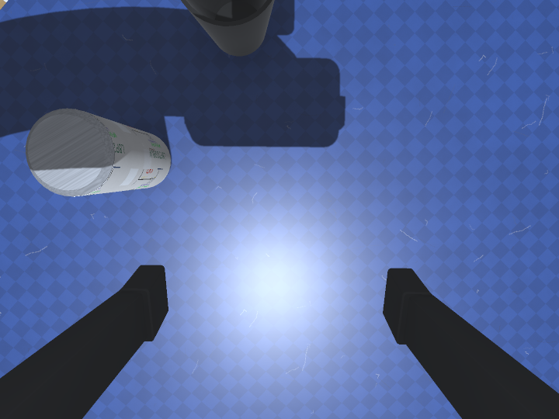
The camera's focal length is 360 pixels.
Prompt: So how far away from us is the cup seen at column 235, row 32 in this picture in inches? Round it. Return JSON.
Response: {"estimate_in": 10}

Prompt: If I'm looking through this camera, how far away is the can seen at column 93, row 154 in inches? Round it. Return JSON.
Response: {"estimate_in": 8}

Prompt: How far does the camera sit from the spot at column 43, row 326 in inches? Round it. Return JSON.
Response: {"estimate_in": 14}

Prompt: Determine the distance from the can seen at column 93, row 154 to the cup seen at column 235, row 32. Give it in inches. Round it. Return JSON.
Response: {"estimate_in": 5}

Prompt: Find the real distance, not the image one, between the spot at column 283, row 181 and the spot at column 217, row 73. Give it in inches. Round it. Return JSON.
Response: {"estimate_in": 5}

